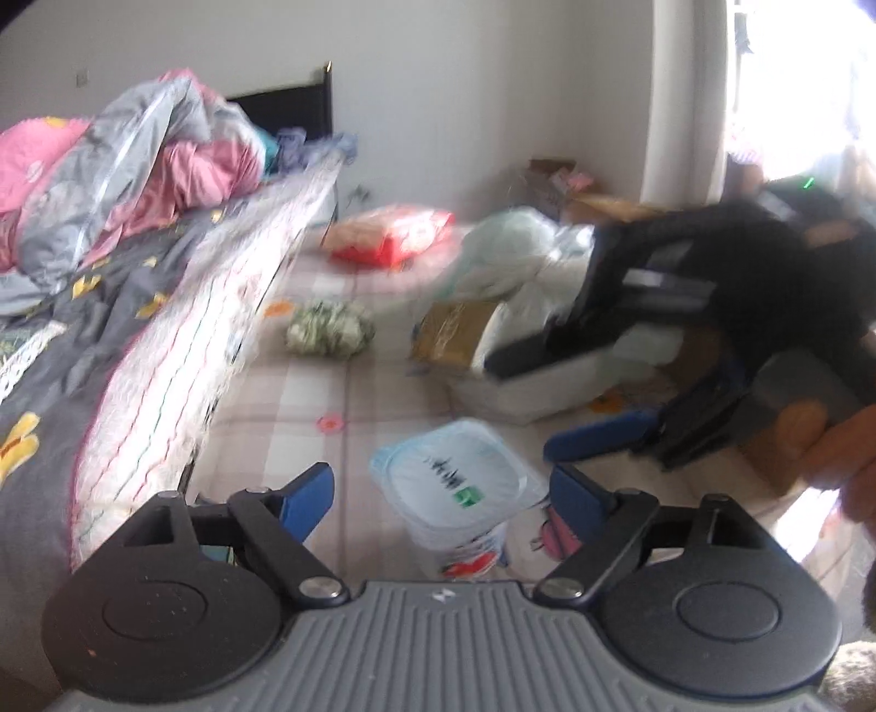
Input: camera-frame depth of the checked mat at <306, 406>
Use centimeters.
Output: 30.4
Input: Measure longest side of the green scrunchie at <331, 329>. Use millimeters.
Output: 81
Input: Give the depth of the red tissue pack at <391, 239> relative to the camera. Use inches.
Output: 20.7
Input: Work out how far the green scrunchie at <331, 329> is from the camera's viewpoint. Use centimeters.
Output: 34.6
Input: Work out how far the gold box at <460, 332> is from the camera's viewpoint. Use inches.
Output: 12.0
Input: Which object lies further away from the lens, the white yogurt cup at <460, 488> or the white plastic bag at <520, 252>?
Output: white plastic bag
